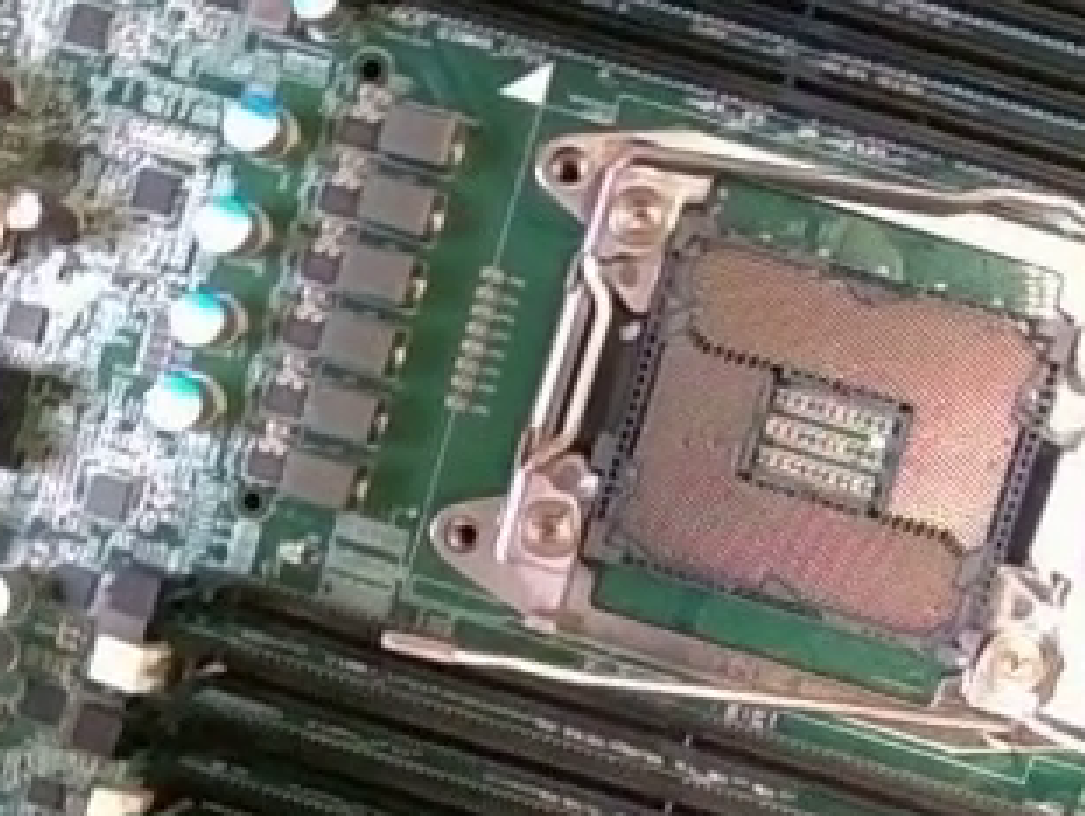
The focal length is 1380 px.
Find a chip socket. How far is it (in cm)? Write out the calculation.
Pixel: (824, 443)
Edge pixels: (626, 390), (1022, 494)
Size in the image = √((1022 − 626)² + (494 − 390)²) = 409 px
Real size ≈ 5.9 cm
Depth = focal length × real size / size in the image = 1380 × 5.9 / 409 = 19.9 cm
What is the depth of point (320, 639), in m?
0.204
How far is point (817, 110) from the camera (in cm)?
19.6
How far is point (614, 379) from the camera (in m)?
0.203
